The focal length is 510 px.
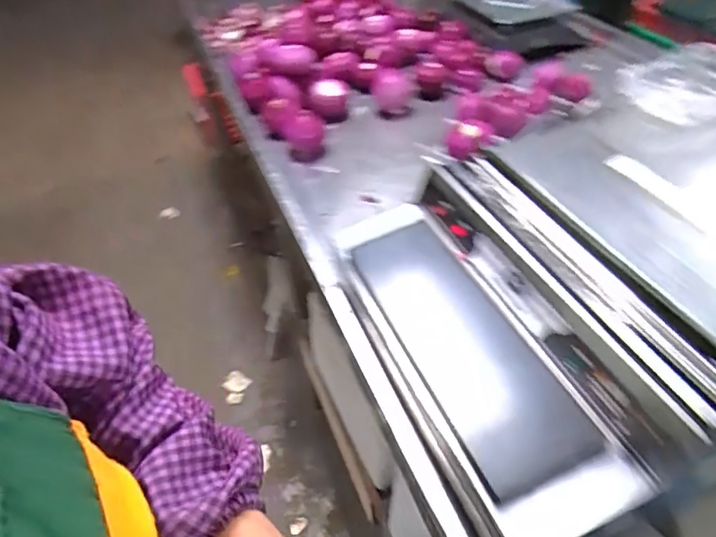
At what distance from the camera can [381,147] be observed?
114.7 centimetres

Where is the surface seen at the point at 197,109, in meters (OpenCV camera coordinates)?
(-0.770, -0.763, 2.447)

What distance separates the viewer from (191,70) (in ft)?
7.73

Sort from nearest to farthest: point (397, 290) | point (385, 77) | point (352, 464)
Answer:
point (397, 290), point (352, 464), point (385, 77)

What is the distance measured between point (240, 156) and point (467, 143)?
4.366 feet

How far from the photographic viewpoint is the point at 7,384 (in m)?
0.23

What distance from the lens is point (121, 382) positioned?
32.6 centimetres

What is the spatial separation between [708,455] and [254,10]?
1.44m

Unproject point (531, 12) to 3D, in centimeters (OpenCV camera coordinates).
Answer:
(43.3, -63.8, 127.4)

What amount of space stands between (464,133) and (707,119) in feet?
1.81

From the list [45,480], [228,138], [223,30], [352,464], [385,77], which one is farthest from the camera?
[228,138]

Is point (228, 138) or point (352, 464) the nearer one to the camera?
point (352, 464)

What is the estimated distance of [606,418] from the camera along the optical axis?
1.712ft

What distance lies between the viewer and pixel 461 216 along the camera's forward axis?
0.72 metres

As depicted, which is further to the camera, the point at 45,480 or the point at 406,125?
the point at 406,125

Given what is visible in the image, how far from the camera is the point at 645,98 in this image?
108.7 centimetres

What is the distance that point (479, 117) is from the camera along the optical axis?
108.4 cm

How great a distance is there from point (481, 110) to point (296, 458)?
971mm

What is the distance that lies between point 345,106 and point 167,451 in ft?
3.32

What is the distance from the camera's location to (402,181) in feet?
3.45

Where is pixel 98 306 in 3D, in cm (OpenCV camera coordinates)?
(-17.1, 2.5, 33.7)

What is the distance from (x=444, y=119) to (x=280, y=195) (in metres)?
0.41

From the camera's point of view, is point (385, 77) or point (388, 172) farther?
point (385, 77)
